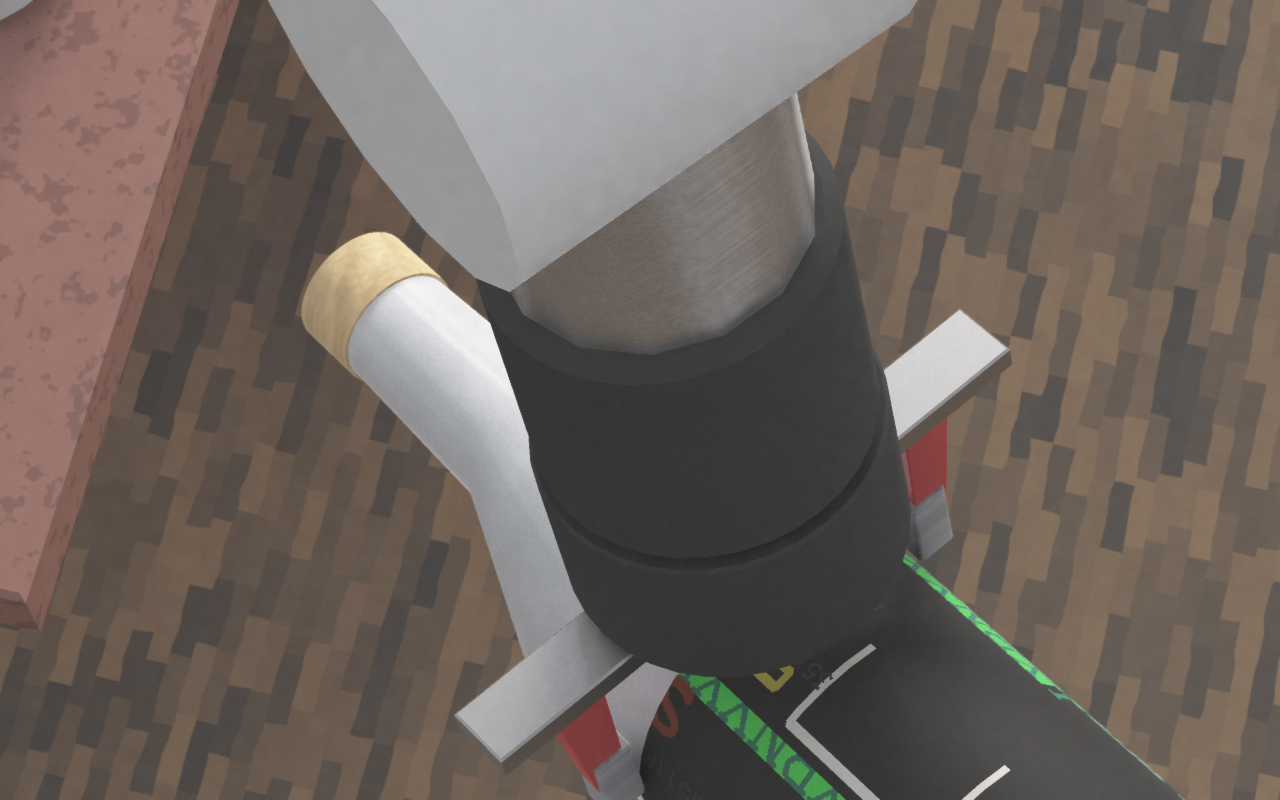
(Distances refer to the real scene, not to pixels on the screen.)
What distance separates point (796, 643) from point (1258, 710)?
1070mm

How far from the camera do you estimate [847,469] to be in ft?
2.21

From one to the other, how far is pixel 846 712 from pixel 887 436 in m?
0.07

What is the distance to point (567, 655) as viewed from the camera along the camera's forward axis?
71.6 centimetres

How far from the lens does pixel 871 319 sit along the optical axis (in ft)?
5.93

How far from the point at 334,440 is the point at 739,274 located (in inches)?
46.39

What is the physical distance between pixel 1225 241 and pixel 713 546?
118.7cm

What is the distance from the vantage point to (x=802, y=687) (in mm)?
730

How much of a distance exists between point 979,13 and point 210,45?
2.703 feet

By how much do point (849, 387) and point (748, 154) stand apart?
0.07 meters

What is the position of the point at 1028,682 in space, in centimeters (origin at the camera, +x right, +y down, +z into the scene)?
(7.7, 5.6, 73.5)

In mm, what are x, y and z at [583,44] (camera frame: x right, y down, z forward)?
(-8, -53, 552)

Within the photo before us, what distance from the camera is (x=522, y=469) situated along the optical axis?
0.79 metres

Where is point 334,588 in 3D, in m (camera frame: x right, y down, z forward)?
(-0.145, 0.090, 1.759)

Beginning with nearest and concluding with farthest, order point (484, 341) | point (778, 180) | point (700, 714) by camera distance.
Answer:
point (778, 180), point (700, 714), point (484, 341)

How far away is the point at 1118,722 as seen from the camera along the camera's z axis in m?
1.73

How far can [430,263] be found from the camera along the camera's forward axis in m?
1.82

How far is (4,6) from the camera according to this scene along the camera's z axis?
1.09 m

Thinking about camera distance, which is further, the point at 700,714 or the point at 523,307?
the point at 700,714

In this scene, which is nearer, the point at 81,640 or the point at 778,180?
the point at 778,180

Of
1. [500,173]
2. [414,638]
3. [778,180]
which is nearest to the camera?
[500,173]

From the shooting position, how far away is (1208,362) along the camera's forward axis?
1.80 metres

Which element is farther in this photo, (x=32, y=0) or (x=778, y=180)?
(x=32, y=0)
